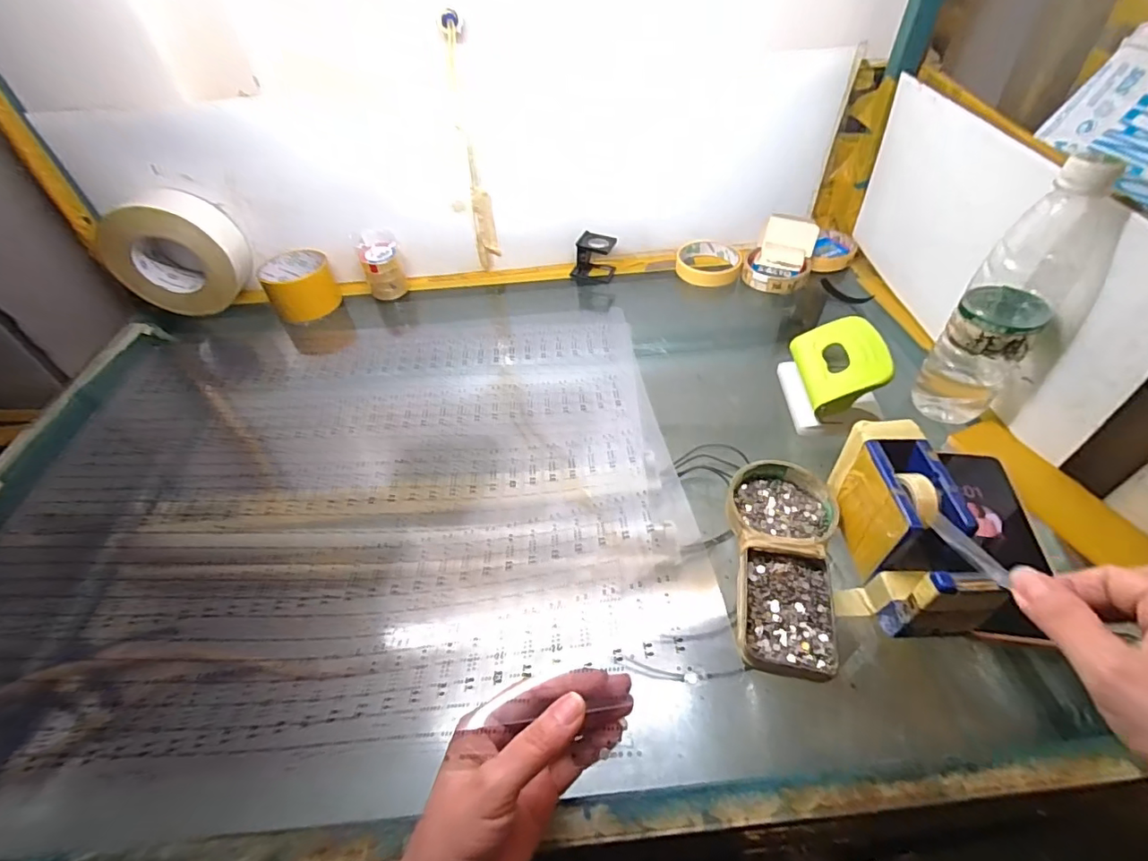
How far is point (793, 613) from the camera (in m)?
0.35
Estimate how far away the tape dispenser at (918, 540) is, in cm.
36.3
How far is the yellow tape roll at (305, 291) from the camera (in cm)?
66.2
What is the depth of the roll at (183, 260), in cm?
61.9
